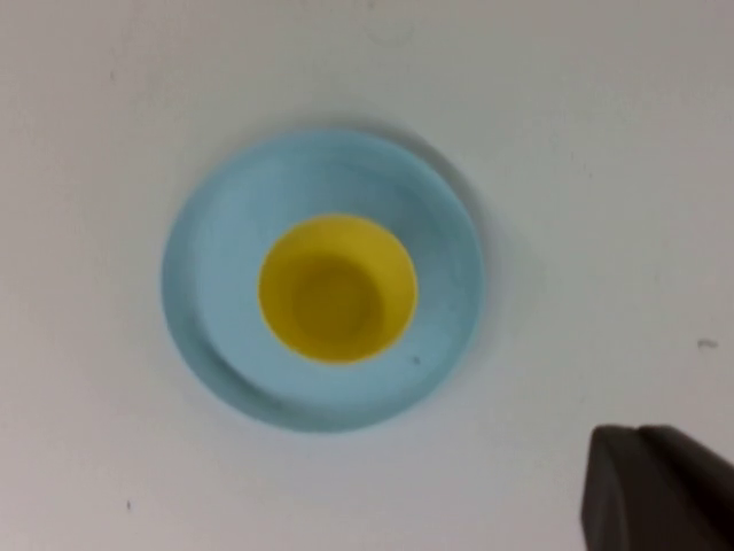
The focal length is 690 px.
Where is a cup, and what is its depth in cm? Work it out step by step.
Position in the image: (335, 287)
Edge pixels: (258, 289), (416, 289)
Size in the image = 416 - 258 = 158 px
Actual size ≈ 9.2 cm
Depth = focal length * actual size / size in the image = 690 * 9.2 / 158 = 40.2 cm
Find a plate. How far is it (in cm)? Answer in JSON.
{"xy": [212, 263], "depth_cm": 40.3}
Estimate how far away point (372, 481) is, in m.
0.40
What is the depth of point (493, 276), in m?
0.41
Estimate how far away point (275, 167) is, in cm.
41.2
